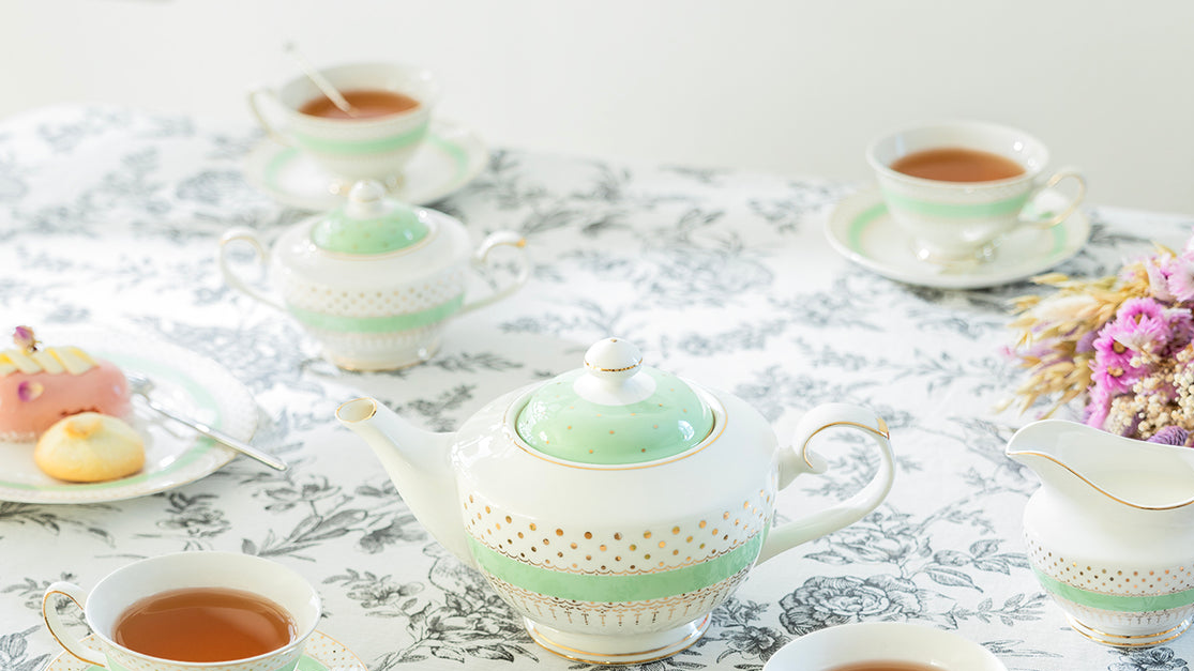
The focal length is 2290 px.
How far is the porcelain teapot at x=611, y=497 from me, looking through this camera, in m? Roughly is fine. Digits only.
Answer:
1.00
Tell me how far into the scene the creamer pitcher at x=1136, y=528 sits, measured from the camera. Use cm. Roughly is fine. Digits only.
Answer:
104
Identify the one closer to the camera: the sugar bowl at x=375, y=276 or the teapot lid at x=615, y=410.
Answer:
teapot lid
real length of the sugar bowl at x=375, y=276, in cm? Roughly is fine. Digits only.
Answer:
17
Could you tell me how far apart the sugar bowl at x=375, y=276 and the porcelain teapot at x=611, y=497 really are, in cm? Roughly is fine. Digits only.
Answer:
34
